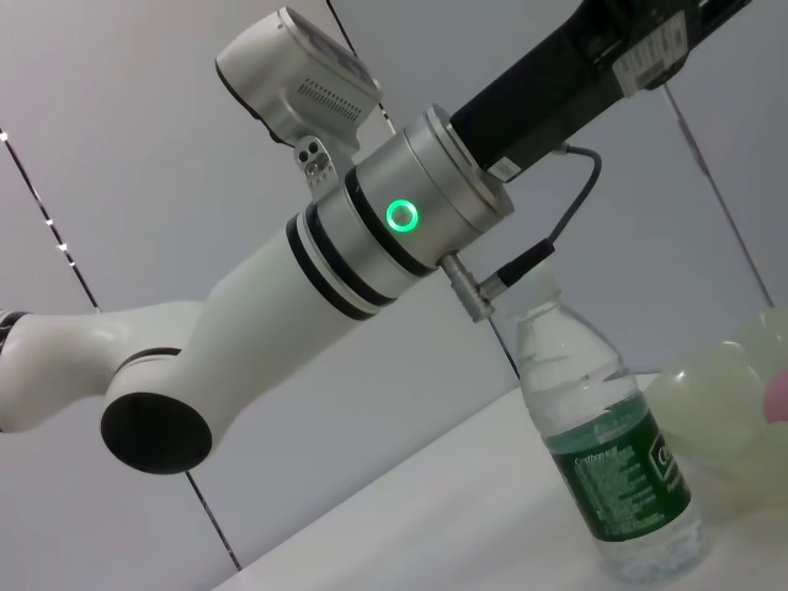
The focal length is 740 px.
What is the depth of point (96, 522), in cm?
75.1
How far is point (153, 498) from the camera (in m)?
0.774
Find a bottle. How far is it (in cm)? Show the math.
Location: (586, 405)
Opposite edges: (548, 450), (644, 401)
Size in pixels = sqrt((644 - 548)^2 + (450 - 401)^2) = 108 px
Real size: about 5.7 cm
Depth = focal length * real size / size in pixels = 740 * 5.7 / 108 = 39.1 cm
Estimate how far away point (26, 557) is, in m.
0.724
